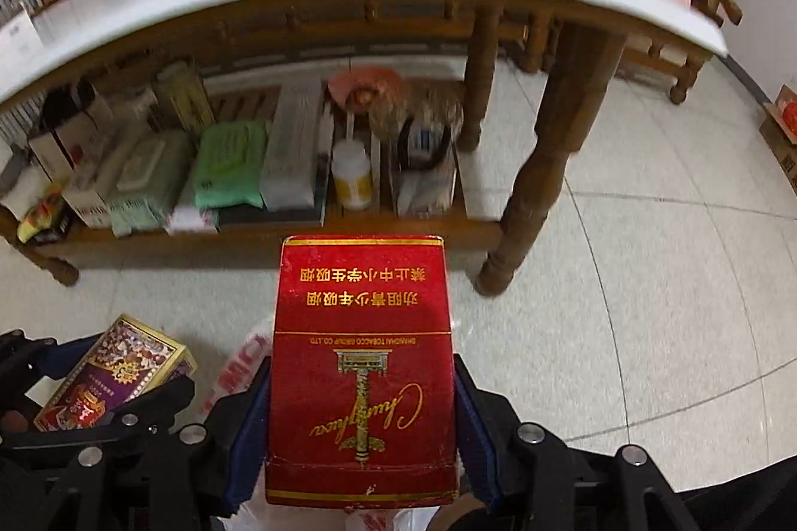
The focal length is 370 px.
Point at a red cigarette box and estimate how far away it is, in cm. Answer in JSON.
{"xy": [362, 355], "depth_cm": 10.3}
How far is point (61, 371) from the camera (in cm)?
14.1
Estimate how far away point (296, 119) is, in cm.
49.0
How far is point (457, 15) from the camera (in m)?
0.812
